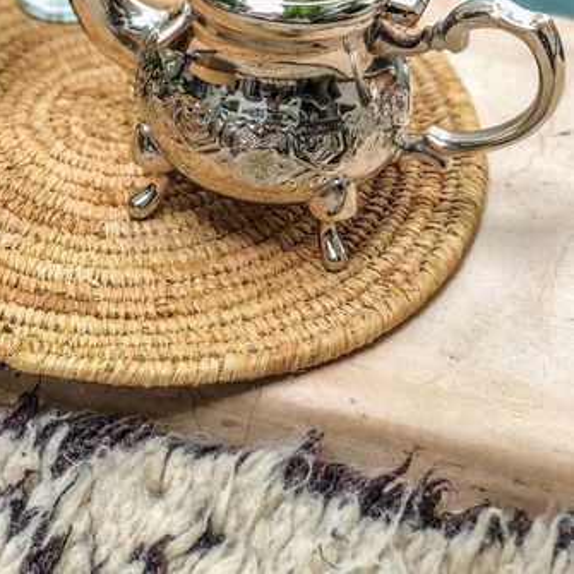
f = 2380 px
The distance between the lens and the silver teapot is 715mm.
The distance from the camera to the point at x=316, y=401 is 712mm.
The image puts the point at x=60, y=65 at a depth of 841mm.
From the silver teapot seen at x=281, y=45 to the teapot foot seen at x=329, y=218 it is 63mm.
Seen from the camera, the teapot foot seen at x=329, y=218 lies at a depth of 741mm.
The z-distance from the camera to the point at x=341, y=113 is 728mm.
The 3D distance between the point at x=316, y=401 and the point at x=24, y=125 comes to 153mm.
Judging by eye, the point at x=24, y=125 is 807mm from the camera.
